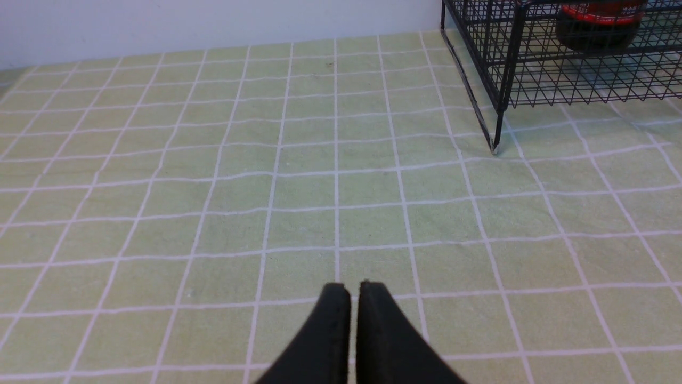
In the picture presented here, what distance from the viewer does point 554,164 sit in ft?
1.199

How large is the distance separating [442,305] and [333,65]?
31.4 cm

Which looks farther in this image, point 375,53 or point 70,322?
point 375,53

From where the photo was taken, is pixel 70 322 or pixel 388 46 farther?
pixel 388 46

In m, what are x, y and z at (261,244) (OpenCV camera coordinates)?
(-0.053, 0.031, 0.315)

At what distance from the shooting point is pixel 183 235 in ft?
1.066

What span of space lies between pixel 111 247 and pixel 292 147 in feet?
0.509

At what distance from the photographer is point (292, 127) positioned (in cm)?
42.0

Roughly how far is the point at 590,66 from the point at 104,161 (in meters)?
0.435

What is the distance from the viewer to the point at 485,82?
395 millimetres

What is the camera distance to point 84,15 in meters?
0.514

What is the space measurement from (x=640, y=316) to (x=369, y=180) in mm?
190

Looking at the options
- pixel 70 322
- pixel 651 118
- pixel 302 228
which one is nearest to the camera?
pixel 70 322

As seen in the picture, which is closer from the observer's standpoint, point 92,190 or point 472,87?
point 92,190

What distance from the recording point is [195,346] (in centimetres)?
26.0

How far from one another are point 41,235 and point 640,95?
48.0cm

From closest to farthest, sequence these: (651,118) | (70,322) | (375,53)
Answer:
1. (70,322)
2. (651,118)
3. (375,53)

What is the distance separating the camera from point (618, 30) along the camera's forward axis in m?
0.391

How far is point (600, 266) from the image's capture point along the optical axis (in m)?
0.291

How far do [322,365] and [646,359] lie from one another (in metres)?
0.236

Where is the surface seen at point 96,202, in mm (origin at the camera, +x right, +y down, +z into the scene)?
(-180, 4, 354)

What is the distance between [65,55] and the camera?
0.540 m

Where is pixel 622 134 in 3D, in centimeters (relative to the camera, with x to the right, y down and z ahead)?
(22.4, -5.1, 38.8)
